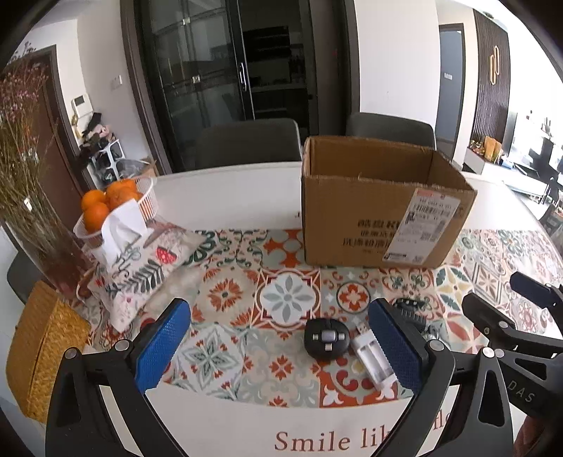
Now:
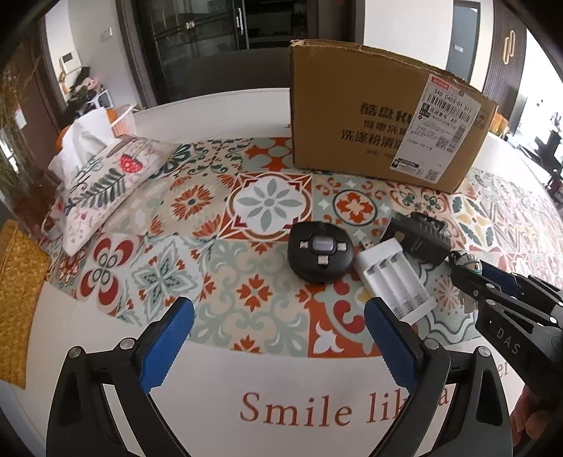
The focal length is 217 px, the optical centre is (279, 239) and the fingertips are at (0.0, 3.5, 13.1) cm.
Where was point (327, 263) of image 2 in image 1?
[331, 349]
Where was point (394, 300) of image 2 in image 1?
[378, 368]
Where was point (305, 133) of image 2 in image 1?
[314, 240]
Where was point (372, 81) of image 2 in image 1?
[368, 203]
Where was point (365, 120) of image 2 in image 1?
[362, 230]
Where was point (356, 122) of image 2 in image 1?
[354, 233]
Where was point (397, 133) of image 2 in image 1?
[387, 236]
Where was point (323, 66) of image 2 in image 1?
[328, 194]
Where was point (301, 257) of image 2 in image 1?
[313, 344]
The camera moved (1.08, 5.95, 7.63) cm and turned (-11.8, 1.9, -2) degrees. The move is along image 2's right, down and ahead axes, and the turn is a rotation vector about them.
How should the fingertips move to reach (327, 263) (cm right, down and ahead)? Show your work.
Match in image 1: (331, 349)
Lens distortion: too large to triangulate
Estimated depth ≈ 15.9 cm
Right of the camera = (x - centre x) * depth / focal length = (327 - 279) * 15.9 / 217 = 3.5 cm
Down from the camera = (y - centre y) * depth / focal length = (263 - 239) * 15.9 / 217 = 1.8 cm
From the fingertips = (right, down, depth) - fingertips = (3.5, 1.8, 15.9) - (0.0, 3.5, 13.1) = (3.5, -1.7, 2.8) cm
Is that point where the fingertips would close? no
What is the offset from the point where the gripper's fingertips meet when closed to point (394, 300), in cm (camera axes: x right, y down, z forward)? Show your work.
Match in image 1: (378, 368)
Lens distortion: too large to triangulate
Estimated depth ≈ 15.4 cm
Right of the camera ≈ 9.4 cm
Down from the camera ≈ 5.0 cm
From the fingertips = (right, down, depth) - fingertips = (9.4, 5.0, 15.4) - (0.0, 3.5, 13.1) = (9.4, 1.5, 2.3) cm
Is that point where the fingertips would close? no
